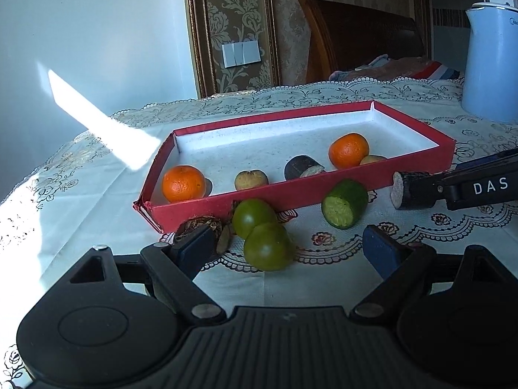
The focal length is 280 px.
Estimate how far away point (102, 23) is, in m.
0.653
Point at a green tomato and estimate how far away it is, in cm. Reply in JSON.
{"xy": [253, 212], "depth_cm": 20.0}
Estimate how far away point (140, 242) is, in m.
0.209
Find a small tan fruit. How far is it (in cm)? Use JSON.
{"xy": [247, 178], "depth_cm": 24.7}
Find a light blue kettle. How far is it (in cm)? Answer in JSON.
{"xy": [499, 69], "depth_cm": 38.7}
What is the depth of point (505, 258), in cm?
15.4
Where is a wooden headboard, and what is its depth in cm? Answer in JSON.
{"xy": [348, 36], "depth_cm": 140.8}
